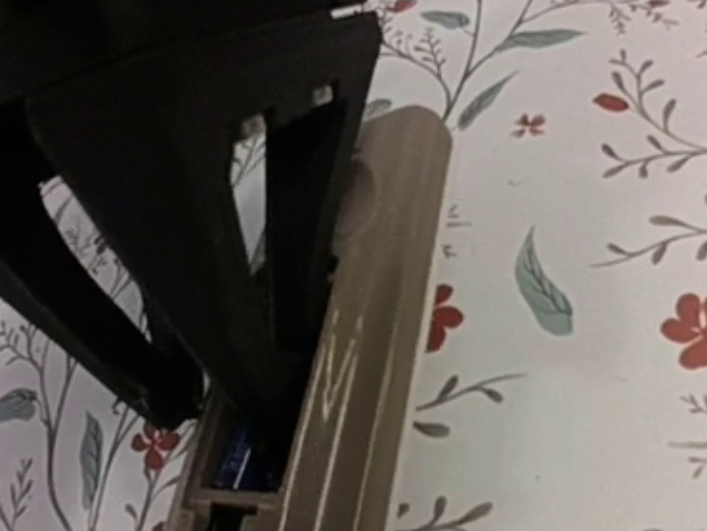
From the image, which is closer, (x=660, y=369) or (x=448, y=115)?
(x=660, y=369)

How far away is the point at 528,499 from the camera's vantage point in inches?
4.58

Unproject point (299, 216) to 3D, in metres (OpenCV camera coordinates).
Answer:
(-0.010, -0.009, 0.120)

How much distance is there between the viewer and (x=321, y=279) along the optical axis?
0.122 metres

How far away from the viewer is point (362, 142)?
5.61 inches

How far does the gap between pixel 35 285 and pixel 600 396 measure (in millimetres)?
110

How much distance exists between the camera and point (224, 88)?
0.257 ft

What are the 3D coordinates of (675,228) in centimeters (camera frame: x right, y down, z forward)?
(7.6, -1.0, 14.2)

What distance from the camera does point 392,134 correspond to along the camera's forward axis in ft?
0.465

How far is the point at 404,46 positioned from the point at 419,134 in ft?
0.326

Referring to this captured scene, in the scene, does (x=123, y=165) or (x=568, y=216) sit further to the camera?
(x=568, y=216)

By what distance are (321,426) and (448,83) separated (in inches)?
5.32

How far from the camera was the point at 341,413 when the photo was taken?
0.361ft

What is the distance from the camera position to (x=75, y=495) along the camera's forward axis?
0.503 feet

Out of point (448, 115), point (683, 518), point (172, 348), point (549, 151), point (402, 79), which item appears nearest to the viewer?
point (683, 518)

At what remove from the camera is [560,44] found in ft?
0.657

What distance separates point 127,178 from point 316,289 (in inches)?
2.05

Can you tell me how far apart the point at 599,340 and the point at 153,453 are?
0.359 ft

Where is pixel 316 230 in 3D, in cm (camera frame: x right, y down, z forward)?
(-0.7, -0.6, 11.9)

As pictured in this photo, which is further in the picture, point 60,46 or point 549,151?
point 549,151

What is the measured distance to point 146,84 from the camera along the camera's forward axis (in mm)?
68

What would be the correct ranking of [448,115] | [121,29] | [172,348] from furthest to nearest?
[448,115], [172,348], [121,29]

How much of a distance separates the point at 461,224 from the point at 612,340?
0.051m
